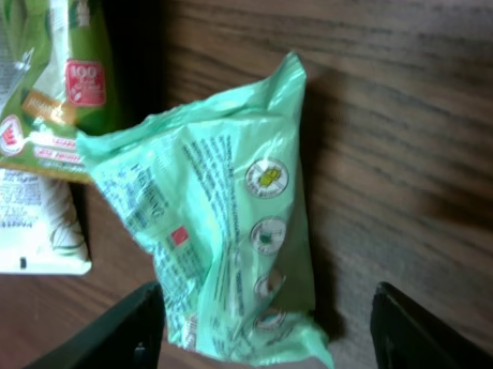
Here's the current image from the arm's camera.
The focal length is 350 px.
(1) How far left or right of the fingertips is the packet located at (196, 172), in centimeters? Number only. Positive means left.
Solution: 2.2
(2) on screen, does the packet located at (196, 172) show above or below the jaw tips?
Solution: above
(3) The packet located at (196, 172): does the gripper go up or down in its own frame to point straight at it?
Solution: up
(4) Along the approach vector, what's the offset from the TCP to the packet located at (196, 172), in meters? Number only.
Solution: 0.028
